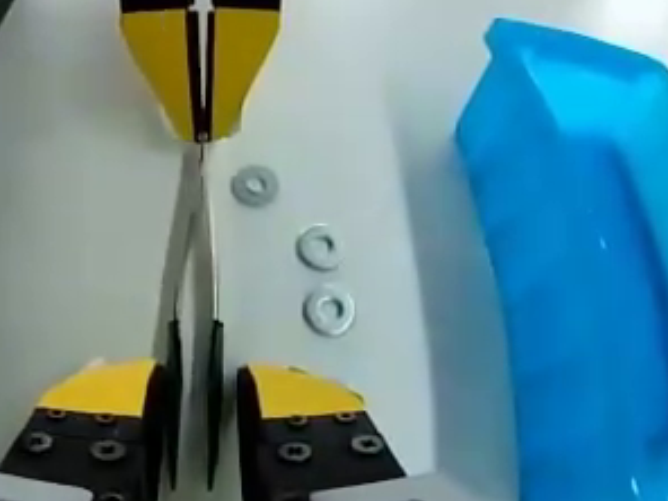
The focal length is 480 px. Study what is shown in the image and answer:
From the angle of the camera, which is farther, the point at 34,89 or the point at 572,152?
the point at 34,89

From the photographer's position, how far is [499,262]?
0.162 meters

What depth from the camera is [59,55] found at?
162 mm

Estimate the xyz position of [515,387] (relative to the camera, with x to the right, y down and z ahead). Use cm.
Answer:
(6.2, 4.6, 14.7)

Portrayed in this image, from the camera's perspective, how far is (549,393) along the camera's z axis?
5.11 inches

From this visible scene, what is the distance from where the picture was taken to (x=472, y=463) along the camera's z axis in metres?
0.135

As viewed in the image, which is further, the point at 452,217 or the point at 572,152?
the point at 452,217

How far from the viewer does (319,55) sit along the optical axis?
0.195m

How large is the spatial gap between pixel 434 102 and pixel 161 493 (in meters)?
0.177

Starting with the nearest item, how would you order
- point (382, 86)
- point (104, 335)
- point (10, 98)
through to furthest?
point (104, 335), point (10, 98), point (382, 86)

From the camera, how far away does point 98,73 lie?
16.3 cm

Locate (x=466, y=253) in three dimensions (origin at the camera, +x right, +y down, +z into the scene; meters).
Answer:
(0.047, 0.003, 0.167)

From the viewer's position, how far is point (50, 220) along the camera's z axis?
13.3 cm

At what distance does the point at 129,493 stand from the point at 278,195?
0.114 meters

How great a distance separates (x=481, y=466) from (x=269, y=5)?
153mm

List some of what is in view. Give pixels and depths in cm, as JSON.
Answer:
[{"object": "tweezers", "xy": [215, 362], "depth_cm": 12.7}, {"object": "washers", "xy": [317, 247], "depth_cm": 15.3}]

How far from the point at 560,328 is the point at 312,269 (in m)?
0.079

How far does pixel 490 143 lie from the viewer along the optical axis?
0.535ft
